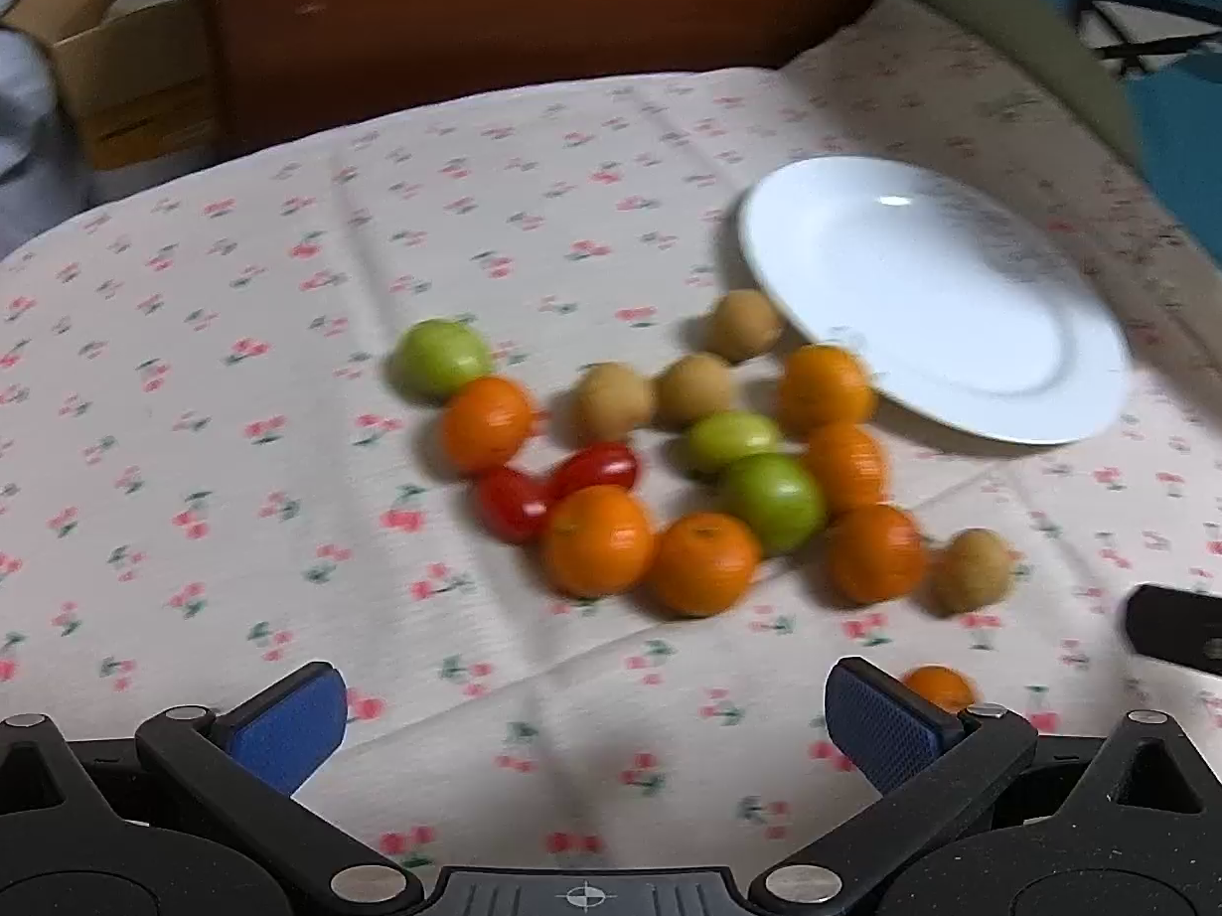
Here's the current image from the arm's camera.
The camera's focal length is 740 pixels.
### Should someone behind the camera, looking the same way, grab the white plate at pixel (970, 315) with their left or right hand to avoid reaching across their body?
right

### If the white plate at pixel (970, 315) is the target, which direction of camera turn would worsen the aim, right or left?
left

